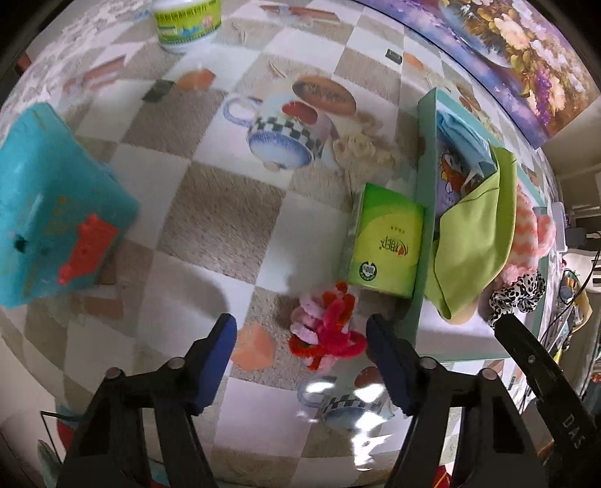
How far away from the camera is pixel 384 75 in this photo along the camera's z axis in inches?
6.46

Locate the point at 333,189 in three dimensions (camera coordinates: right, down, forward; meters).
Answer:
(0.022, -0.045, 0.147)

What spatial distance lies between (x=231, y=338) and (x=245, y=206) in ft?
0.252

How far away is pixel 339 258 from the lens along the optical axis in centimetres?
14.6

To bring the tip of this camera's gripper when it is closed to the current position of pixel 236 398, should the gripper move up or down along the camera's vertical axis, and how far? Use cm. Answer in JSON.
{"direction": "down", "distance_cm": 5.7}

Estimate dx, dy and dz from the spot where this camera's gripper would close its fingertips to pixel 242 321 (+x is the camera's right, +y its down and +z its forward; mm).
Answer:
(-34, 4, 1)

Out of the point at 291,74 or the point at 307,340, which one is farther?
the point at 291,74

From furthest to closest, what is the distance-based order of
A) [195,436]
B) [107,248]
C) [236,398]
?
[236,398], [107,248], [195,436]

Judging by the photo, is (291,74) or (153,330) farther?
(291,74)

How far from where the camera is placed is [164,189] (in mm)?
123

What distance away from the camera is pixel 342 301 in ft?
0.387

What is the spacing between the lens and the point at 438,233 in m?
0.139

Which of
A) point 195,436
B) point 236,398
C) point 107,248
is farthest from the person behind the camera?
point 236,398

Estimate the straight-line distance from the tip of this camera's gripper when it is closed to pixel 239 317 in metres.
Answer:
0.036

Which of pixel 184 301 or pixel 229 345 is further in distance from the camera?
pixel 184 301

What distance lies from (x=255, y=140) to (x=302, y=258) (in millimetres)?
84

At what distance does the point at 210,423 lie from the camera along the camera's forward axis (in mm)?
121

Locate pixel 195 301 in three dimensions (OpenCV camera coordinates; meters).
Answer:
(-0.062, 0.026, 0.126)

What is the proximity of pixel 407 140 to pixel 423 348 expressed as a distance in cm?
17.5

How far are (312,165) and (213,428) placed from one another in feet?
0.641

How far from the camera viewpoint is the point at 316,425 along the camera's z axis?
138 millimetres

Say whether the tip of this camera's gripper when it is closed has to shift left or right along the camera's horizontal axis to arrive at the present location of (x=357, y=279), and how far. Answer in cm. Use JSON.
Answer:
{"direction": "right", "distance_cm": 3.2}

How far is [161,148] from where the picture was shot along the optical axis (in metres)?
0.122

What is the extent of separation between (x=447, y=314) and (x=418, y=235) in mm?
69

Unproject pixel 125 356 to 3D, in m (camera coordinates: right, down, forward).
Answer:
(-0.117, 0.066, 0.112)

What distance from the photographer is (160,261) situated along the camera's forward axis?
12.2cm

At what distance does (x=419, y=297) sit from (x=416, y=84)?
224 mm
